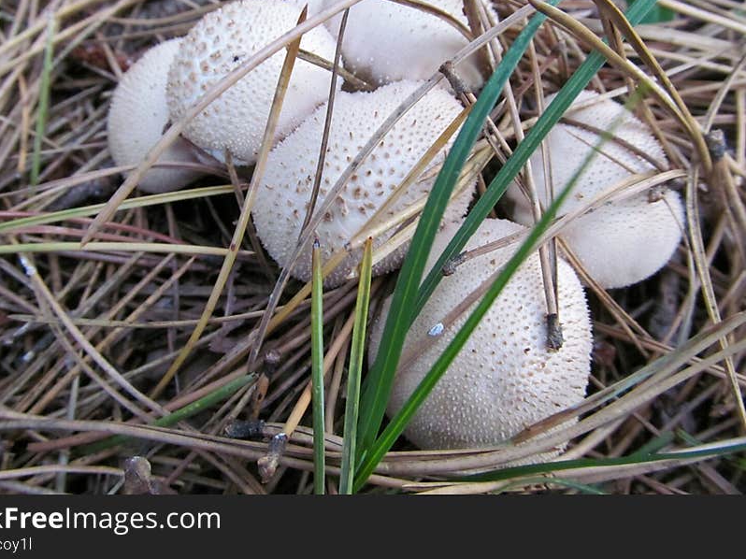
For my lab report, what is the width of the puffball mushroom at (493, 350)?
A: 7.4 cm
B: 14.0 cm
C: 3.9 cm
C

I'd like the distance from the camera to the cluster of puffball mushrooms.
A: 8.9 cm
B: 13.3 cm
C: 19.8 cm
C

